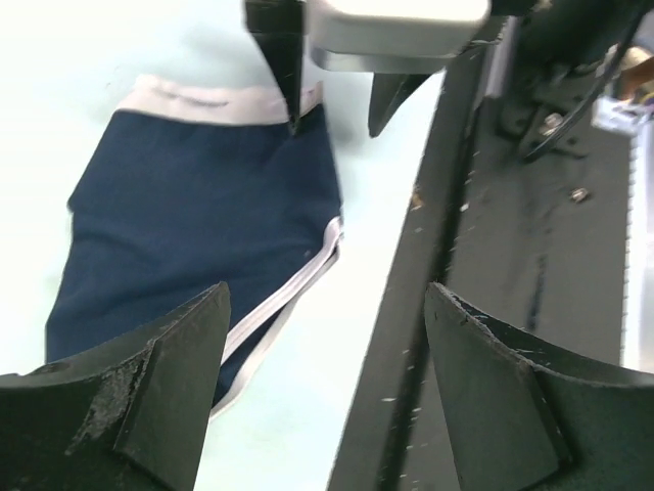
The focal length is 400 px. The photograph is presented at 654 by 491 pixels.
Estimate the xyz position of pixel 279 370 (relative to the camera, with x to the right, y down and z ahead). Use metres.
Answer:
(-0.029, 0.069, 0.226)

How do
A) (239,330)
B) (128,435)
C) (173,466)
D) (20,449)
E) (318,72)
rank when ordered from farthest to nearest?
1. (318,72)
2. (239,330)
3. (173,466)
4. (128,435)
5. (20,449)

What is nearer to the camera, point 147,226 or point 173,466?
point 173,466

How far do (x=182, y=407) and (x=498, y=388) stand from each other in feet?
0.256

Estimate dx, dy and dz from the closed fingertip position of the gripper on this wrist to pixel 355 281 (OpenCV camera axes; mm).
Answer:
(17, 3, 98)

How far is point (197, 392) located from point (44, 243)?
180 mm

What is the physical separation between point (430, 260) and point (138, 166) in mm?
201

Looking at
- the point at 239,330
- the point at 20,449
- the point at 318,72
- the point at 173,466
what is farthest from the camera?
the point at 318,72

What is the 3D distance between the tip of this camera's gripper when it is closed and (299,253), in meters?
0.097

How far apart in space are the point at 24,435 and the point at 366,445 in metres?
0.197

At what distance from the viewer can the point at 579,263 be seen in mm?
264

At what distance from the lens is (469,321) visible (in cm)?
10.7

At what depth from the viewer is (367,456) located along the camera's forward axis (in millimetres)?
219

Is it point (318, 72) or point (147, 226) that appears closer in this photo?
point (147, 226)

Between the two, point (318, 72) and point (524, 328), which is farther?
point (318, 72)

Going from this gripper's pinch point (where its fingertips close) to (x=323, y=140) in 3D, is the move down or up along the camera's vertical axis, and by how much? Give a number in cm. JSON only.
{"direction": "up", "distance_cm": 8.7}

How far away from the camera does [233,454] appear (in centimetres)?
20.9

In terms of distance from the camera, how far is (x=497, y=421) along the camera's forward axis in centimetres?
8.7

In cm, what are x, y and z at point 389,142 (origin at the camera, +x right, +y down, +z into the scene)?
(4.2, -7.5, 28.3)

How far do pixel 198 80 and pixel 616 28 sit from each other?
0.288 meters

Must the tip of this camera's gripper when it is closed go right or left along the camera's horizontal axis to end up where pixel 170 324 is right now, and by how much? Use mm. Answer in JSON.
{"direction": "left", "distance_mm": 41}

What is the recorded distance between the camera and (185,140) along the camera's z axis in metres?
0.260

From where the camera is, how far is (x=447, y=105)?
1.051ft

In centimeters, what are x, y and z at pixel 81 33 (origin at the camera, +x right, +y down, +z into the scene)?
(-17.8, -15.4, 28.2)

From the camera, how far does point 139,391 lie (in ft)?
0.266

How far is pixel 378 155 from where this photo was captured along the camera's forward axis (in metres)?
0.278

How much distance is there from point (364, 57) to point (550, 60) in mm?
267
